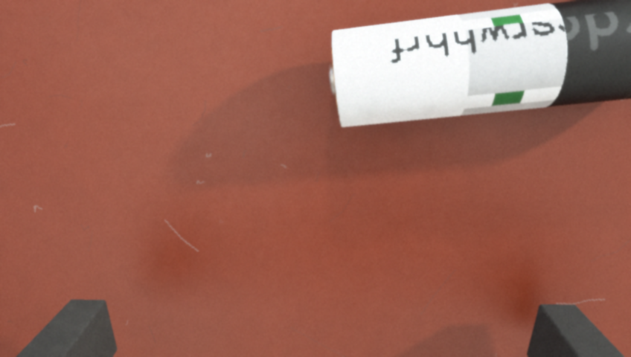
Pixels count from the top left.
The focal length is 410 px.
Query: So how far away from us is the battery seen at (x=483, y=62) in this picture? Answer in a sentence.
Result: The range from the camera to the battery seen at (x=483, y=62) is 7.9 centimetres.
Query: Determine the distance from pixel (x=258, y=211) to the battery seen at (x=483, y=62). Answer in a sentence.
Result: Measured point to point, pixel (x=258, y=211) and the battery seen at (x=483, y=62) are 6.7 centimetres apart.
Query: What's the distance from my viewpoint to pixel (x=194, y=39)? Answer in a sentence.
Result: The range from the camera to pixel (x=194, y=39) is 10.4 centimetres.
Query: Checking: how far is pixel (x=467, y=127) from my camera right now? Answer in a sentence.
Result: The picture puts pixel (x=467, y=127) at a depth of 10.2 centimetres.
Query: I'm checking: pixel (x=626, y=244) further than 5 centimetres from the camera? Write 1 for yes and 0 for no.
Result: 1
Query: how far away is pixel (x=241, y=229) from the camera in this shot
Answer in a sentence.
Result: The depth of pixel (x=241, y=229) is 11.5 centimetres.
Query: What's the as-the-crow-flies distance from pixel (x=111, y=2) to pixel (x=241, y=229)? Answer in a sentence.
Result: The vector from pixel (x=111, y=2) to pixel (x=241, y=229) has a length of 6.7 centimetres.
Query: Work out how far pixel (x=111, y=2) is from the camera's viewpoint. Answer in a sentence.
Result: Seen from the camera, pixel (x=111, y=2) lies at a depth of 10.4 centimetres.
